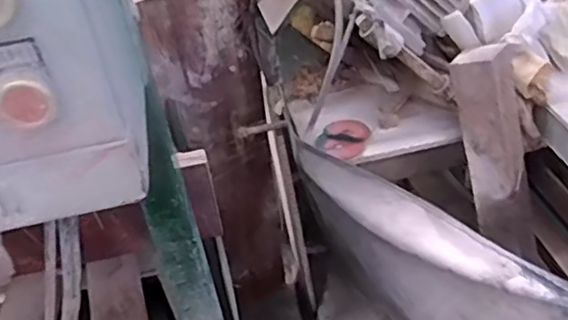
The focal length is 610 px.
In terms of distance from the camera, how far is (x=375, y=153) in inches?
44.55

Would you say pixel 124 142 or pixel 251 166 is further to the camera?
pixel 251 166

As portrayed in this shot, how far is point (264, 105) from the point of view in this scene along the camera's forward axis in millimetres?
1379

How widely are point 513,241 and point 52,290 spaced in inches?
34.34

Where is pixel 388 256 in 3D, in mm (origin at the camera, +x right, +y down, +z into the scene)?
(202, 185, 1142)

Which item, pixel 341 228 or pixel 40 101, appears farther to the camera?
pixel 341 228

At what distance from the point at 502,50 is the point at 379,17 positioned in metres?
0.22

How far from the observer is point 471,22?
3.470 feet

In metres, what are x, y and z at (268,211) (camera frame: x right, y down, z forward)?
(-0.038, 0.140, 1.609)

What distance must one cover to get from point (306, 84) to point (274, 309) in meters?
0.68

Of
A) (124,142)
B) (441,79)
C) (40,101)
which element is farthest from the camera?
(441,79)

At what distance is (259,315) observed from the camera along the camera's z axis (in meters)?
1.62

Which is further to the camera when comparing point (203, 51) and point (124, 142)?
point (203, 51)

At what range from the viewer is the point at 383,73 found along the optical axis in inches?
45.56

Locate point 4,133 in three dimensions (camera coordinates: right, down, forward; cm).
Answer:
(-15.5, -1.4, 35.2)

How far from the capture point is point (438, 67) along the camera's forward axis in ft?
3.70

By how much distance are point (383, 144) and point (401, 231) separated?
0.611 ft

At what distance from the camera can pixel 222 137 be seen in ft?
4.43

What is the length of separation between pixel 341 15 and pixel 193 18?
0.970 feet

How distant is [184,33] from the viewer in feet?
3.84

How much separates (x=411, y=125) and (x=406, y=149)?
86 millimetres

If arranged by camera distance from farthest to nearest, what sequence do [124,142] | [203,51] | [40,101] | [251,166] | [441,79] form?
1. [251,166]
2. [203,51]
3. [441,79]
4. [124,142]
5. [40,101]

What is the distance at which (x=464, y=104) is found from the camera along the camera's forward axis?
105.8 cm
